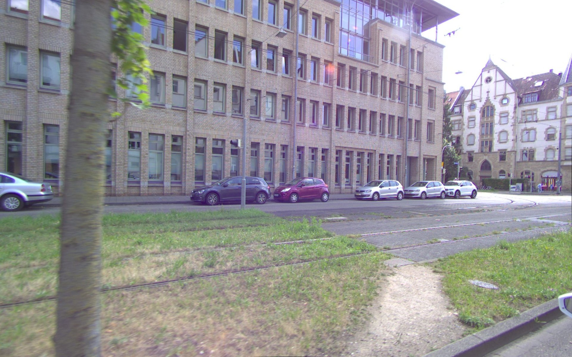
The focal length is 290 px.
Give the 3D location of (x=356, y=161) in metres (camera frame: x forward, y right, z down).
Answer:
(25.84, 6.00, -1.67)

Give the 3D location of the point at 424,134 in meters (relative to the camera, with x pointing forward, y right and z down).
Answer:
(29.71, 13.76, -4.50)

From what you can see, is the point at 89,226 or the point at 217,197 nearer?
the point at 89,226

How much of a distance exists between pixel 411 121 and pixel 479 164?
43.4 meters

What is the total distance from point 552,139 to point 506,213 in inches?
2137

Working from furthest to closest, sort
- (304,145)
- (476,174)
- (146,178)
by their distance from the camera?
(476,174) > (304,145) > (146,178)

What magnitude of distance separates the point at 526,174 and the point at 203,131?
2116 inches

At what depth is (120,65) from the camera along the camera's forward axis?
179cm

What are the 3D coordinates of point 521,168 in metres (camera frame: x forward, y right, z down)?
(55.54, 44.09, -2.27)

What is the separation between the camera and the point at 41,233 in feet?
21.0

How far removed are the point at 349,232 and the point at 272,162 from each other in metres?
14.6

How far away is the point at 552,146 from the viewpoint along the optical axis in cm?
5170

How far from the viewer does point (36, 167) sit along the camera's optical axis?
1457cm

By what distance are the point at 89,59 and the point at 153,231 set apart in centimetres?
577

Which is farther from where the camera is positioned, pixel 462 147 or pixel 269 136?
pixel 462 147

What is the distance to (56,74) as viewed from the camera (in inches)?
59.9

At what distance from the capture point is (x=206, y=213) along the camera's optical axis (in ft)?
31.9

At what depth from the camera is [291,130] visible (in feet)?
71.6

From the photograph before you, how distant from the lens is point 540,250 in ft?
18.7

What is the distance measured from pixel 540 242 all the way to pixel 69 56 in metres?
8.44

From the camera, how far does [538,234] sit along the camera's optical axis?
7.14m

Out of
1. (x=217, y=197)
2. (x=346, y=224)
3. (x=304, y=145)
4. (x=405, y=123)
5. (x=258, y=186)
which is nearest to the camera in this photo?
(x=346, y=224)

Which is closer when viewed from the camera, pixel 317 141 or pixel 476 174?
pixel 317 141
